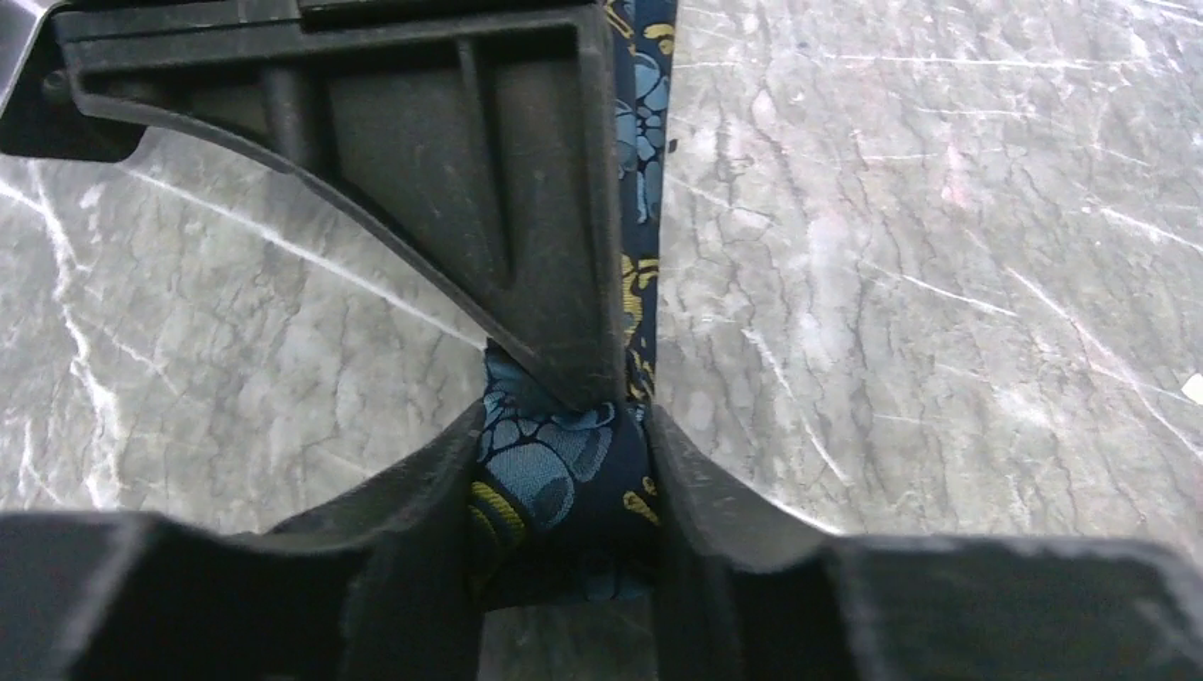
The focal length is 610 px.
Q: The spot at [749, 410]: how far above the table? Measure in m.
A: 0.000
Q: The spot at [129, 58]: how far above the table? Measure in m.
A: 0.068
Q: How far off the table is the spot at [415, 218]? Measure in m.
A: 0.043
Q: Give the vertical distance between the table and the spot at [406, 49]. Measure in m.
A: 0.070
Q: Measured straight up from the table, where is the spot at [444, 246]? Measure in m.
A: 0.040
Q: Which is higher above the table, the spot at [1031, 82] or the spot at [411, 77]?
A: spot at [411, 77]
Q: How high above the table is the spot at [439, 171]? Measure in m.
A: 0.050
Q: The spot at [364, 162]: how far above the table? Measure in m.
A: 0.050
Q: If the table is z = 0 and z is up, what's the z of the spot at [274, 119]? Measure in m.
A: 0.059
